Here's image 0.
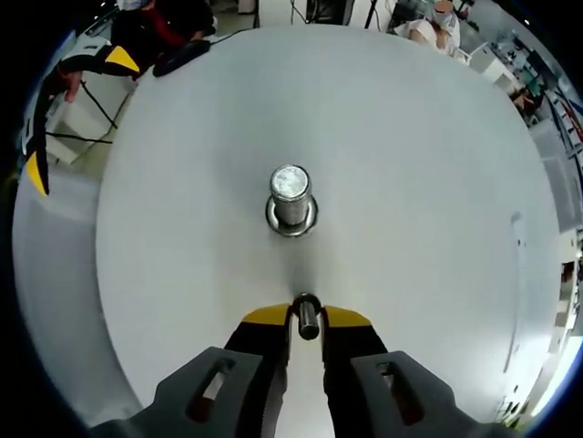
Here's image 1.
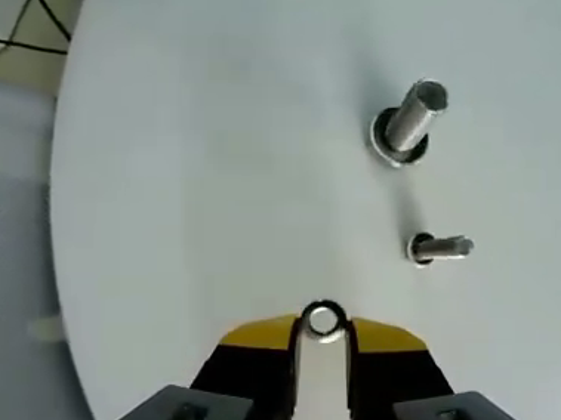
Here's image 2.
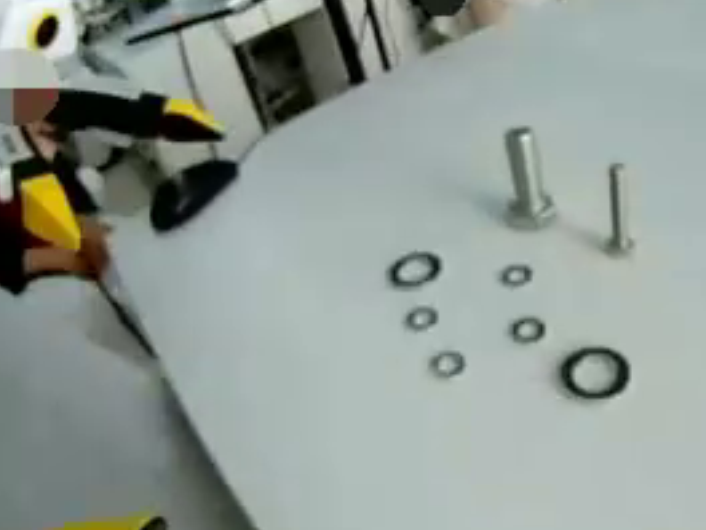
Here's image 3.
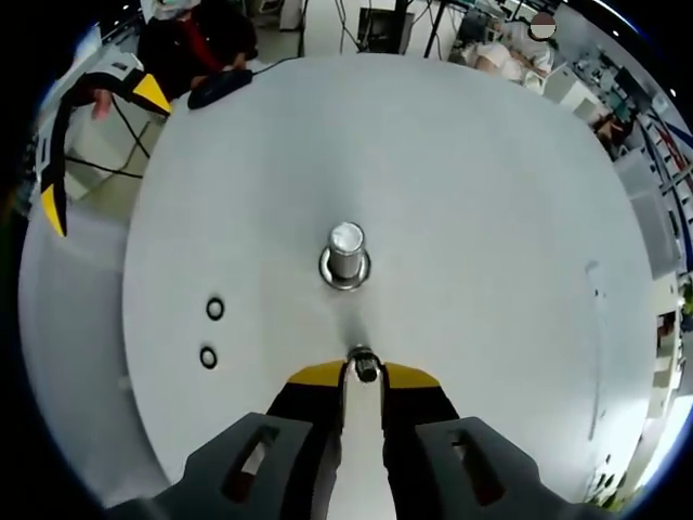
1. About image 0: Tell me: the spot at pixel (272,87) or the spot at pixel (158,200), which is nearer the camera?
The spot at pixel (158,200)
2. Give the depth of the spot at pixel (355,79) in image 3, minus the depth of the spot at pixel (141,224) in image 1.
0.059 m
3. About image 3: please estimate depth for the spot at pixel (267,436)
0.051 m
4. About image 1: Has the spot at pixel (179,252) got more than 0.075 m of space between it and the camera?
Yes
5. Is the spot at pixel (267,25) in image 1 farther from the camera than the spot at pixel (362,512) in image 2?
No
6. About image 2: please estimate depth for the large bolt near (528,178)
0.334 m
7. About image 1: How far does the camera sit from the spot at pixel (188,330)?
0.179 m
